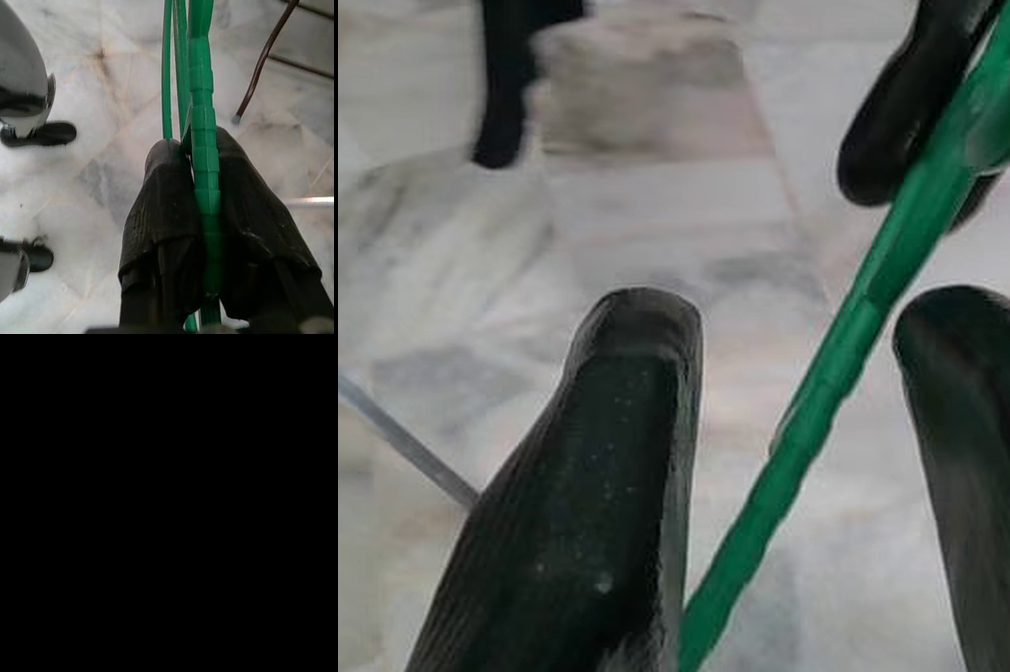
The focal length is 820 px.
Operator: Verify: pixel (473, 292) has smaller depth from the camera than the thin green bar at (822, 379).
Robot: no
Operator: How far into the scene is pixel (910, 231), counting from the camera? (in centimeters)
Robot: 11.4 cm.
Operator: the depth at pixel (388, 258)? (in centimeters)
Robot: Its depth is about 106.0 cm.
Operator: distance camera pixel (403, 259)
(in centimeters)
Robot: Maybe 105.5 cm.
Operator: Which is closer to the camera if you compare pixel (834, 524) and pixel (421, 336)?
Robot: Pixel (834, 524) is nearer.
